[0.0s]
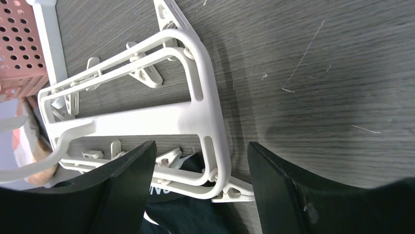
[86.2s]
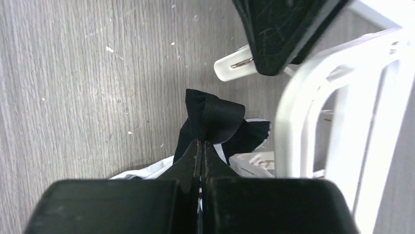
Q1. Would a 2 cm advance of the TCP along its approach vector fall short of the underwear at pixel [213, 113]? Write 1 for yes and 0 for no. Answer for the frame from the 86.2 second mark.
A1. 0

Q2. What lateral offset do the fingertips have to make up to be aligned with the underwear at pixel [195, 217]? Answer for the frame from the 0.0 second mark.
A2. I need to move sideways to line up with the underwear at pixel [195, 217], and the move is 0.6 cm left.

